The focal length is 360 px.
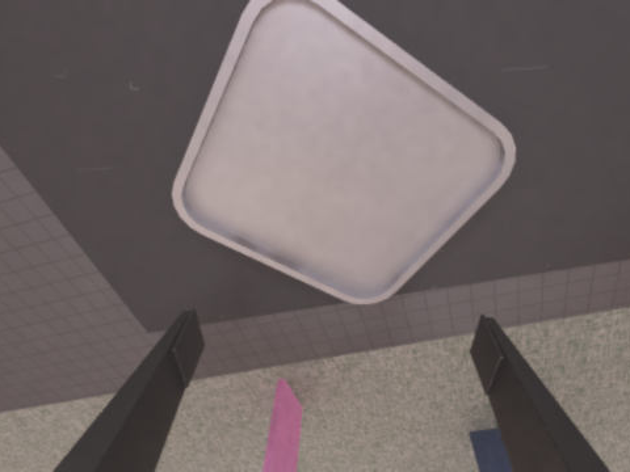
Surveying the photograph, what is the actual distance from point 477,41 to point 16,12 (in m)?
0.25

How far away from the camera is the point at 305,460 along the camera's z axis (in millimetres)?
2149

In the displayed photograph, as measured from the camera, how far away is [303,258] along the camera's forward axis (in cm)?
28.4

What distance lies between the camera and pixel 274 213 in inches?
10.31

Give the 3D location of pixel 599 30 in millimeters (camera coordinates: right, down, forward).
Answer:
(153, -110, 186)

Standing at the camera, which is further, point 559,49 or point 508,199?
point 508,199

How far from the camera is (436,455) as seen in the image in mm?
2037

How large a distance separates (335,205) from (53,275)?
0.824ft

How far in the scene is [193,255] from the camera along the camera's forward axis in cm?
29.3

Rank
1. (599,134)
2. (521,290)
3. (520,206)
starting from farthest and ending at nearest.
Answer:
(521,290), (520,206), (599,134)

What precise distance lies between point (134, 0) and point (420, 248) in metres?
0.23

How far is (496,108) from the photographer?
0.696 feet

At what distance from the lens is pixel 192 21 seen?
0.20m

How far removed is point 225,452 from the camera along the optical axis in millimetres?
2138

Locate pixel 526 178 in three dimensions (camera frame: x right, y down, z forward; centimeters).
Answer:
(14.4, -3.9, 23.6)

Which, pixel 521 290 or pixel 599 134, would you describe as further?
pixel 521 290

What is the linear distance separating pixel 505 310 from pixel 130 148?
32.1cm
